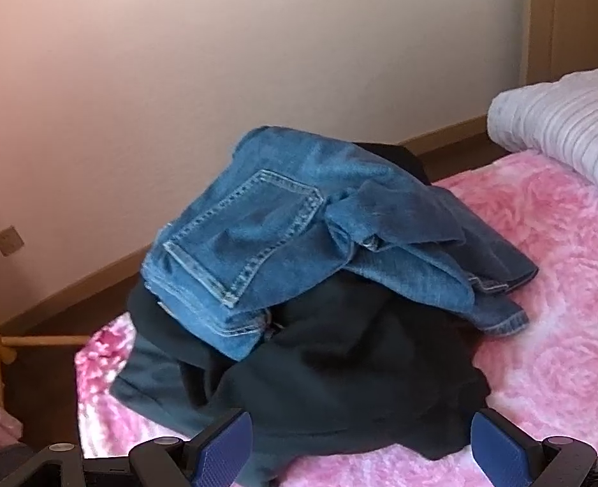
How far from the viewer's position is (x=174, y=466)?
0.261 ft

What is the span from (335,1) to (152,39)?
515 millimetres

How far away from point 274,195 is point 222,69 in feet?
2.914

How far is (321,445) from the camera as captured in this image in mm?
384

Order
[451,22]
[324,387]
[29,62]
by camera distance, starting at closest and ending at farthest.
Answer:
[324,387] < [29,62] < [451,22]

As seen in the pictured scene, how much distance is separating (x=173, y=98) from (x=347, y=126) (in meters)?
0.566

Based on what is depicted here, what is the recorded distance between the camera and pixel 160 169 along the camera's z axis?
4.374 ft

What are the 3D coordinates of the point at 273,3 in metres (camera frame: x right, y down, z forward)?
(-0.082, -0.656, 1.178)

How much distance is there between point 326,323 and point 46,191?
1.114 metres

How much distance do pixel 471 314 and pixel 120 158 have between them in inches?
43.26

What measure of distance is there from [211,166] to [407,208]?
3.459ft

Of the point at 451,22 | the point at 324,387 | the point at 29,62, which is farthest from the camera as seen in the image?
the point at 451,22

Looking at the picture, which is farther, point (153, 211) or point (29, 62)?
point (153, 211)

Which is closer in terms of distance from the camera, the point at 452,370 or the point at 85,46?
the point at 452,370

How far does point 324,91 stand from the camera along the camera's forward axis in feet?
4.593

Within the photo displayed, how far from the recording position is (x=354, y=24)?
4.255ft

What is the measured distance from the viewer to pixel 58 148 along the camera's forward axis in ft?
3.805

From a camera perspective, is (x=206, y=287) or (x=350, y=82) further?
(x=350, y=82)

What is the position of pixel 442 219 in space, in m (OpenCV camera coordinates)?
(0.135, -0.025, 0.437)

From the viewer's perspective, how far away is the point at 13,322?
4.483 feet

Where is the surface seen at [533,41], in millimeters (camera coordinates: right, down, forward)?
(806, -754, 1440)

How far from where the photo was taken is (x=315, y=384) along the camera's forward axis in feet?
1.298

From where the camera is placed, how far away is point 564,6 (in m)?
1.388
